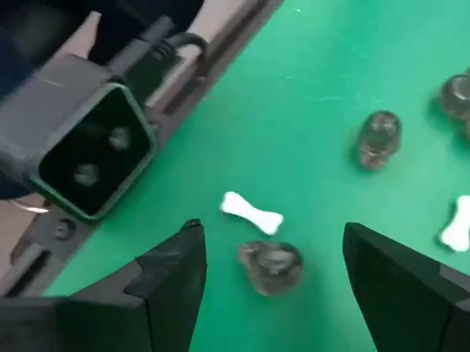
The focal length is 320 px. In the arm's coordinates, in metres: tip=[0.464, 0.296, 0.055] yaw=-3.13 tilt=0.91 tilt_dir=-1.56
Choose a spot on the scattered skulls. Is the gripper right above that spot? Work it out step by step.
Scattered skulls: pixel (271, 266)
Going straight down, the gripper lands at: (275, 255)
Gap right in the image ~ -0.001 m
Gap up in the image ~ -0.005 m
Image right, in the arm's axes = (cos(yaw), sin(yaw)) = (cos(-3.13), sin(-3.13)) = (-1.000, -0.012)
Image up, in the arm's axes = (-sin(yaw), cos(yaw)) = (0.012, -1.000)
Move = gap right * image right + gap up * image up = -0.001 * (-1.000, -0.012) + (-0.005) * (0.012, -1.000) = (0.001, 0.005) m
New position = tip + move = (0.464, 0.296) + (0.001, 0.005) = (0.465, 0.301) m
Length of the move = sqrt(0.001**2 + 0.005**2) = 0.005 m
Lined up (within 0.02 m)? 0.005 < 0.02, so yes
